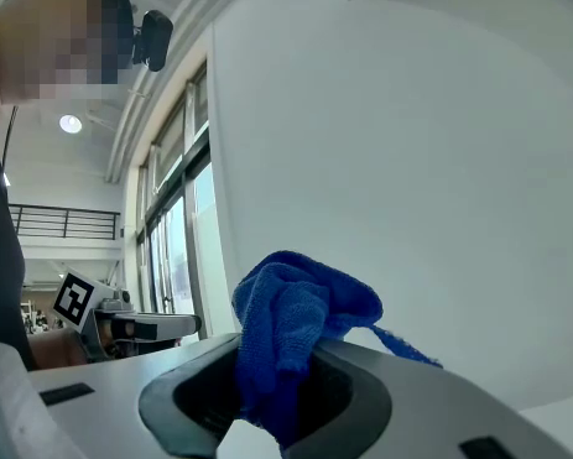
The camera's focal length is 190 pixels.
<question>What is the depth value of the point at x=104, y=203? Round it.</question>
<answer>Approximately 3.5 meters.</answer>
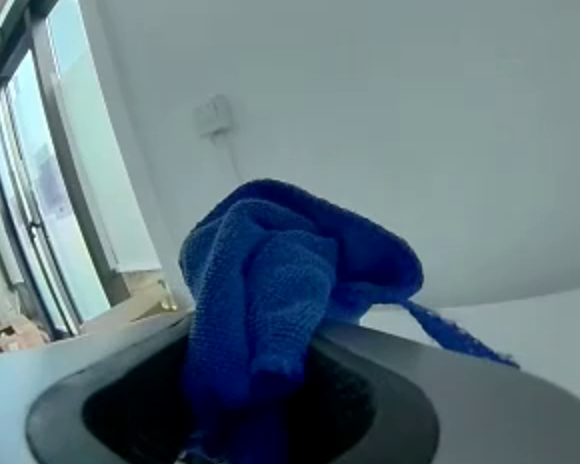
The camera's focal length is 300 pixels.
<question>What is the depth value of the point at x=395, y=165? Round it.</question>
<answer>Approximately 0.6 meters.</answer>
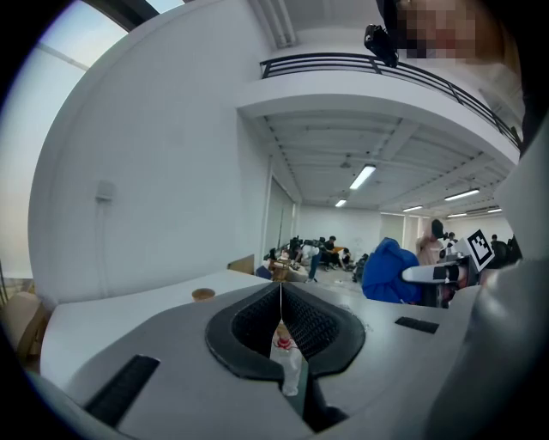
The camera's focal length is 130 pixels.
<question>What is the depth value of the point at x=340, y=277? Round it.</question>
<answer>Approximately 3.7 meters.</answer>
